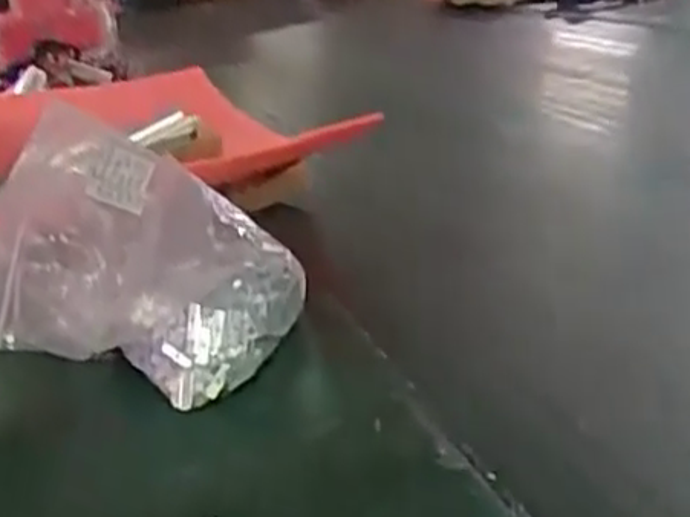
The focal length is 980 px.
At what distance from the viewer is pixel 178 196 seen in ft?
2.146

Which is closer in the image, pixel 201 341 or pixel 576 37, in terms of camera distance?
pixel 201 341

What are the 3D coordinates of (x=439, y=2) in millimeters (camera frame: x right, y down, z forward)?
(197, -532, 2034)

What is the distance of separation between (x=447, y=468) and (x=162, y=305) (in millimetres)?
214

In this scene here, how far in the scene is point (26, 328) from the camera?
0.587 metres

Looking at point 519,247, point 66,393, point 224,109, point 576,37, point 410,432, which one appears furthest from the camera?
point 576,37

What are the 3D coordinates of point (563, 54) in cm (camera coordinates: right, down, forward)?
(30.8, -28.8, 137.6)

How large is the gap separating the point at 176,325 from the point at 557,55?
905 mm

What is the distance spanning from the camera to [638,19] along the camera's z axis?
5.021 feet

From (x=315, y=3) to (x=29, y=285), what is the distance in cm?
201.3

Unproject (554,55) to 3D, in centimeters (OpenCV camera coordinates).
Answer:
(29.6, -28.6, 137.7)

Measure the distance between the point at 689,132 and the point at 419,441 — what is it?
2.421 feet

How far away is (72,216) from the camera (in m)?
0.598

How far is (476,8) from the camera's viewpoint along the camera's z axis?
189.3cm

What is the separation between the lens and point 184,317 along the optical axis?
0.625m

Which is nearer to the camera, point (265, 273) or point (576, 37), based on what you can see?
point (265, 273)

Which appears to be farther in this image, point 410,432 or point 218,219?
point 218,219

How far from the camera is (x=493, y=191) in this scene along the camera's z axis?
0.883 m

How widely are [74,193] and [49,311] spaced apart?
0.078 meters

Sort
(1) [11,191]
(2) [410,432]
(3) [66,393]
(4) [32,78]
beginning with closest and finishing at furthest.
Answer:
(2) [410,432], (1) [11,191], (3) [66,393], (4) [32,78]

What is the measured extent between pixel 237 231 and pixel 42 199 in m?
0.123

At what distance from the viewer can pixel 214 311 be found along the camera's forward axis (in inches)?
24.97

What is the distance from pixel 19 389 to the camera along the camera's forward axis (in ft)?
2.589
